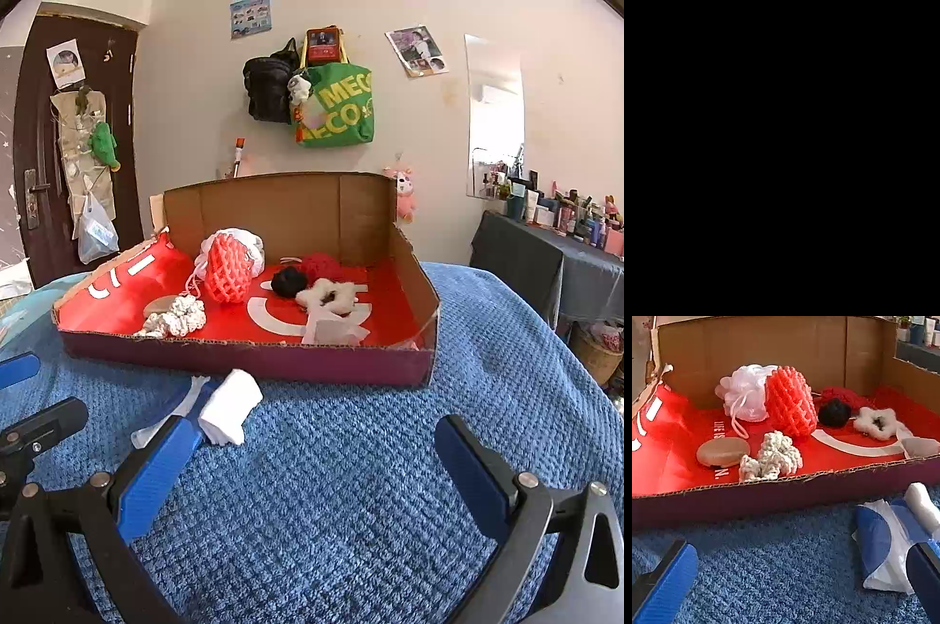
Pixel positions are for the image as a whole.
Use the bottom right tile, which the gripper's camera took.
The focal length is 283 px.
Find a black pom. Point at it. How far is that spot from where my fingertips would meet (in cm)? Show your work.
Where the fingertips would meet: pixel (798, 541), depth ≈ 13.1 cm
Black pom: pixel (835, 413), depth ≈ 33.9 cm
Ahead = object depth - fingertip depth = 33.9 - 13.1 = 20.8 cm
Right of the fingertips ≈ 4.4 cm
Down from the fingertips ≈ -10.0 cm
Distance = √(ahead² + right² + down²) = √(20.8² + 4.4² + (-10.0)²) = 23.5 cm
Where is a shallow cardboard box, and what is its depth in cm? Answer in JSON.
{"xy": [757, 491], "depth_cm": 18.3}
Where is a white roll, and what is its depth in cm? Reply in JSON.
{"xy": [928, 510], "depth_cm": 18.1}
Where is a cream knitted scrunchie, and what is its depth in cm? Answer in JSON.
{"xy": [773, 461], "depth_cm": 22.6}
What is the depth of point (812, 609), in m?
0.146
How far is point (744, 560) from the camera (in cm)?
17.6
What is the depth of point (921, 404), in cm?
36.5
